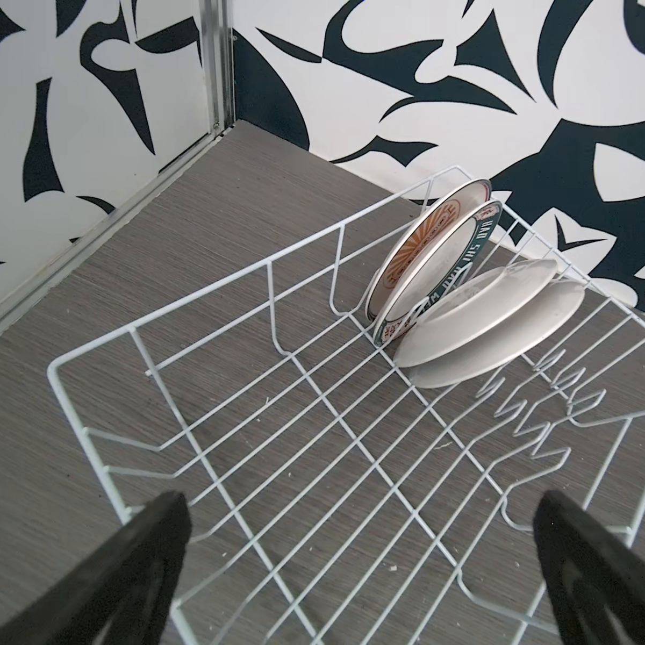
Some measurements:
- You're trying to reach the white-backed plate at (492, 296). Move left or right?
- I'm going with right.
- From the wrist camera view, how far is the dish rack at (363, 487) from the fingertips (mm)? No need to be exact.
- That's about 261 mm.
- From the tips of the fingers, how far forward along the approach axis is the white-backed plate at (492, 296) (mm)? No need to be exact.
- 216 mm more.
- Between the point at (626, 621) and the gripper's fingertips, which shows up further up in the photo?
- The gripper's fingertips are further up in the photo.
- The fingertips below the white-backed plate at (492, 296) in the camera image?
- Yes.
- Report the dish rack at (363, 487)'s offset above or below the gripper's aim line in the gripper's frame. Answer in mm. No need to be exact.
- The gripper's vertical error to the dish rack at (363, 487), expressed in its own frame, is 200 mm down.
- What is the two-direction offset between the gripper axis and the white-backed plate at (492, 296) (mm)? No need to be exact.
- Move 118 mm to the right and 40 mm down.
